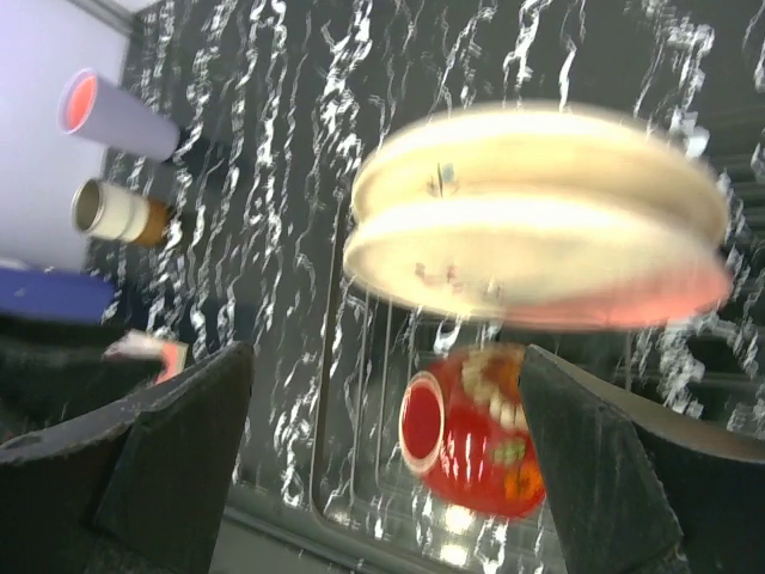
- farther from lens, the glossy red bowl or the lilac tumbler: the lilac tumbler
